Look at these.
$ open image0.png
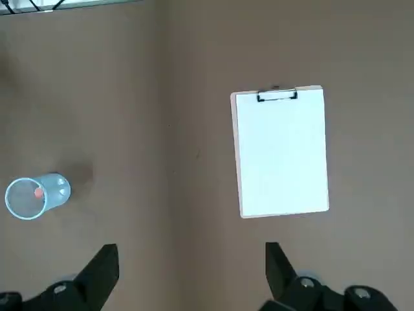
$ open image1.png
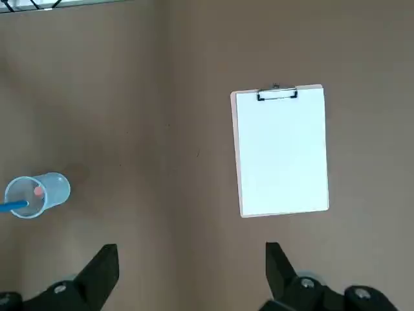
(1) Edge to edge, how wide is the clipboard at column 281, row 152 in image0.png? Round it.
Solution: 22 cm.
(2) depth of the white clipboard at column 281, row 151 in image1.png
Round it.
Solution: 61 cm.
